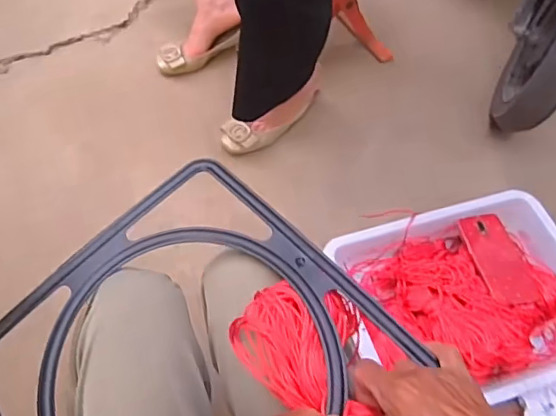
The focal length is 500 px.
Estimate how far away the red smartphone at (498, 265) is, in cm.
87.1
